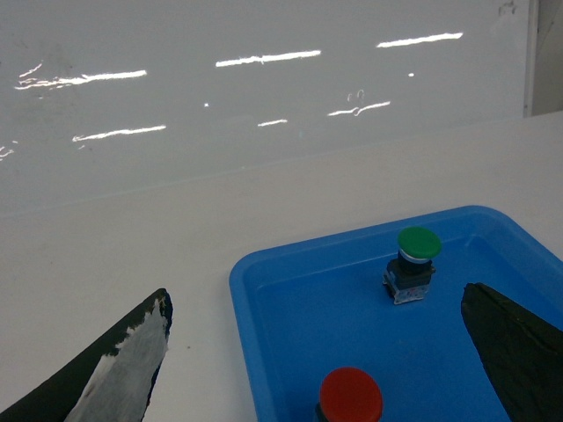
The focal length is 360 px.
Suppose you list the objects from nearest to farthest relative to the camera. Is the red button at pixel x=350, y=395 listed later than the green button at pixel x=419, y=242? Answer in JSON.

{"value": "no"}

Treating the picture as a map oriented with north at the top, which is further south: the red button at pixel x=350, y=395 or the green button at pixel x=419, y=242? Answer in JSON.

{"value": "the red button"}

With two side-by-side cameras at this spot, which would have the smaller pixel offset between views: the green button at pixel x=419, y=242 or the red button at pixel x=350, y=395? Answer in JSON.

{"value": "the green button"}

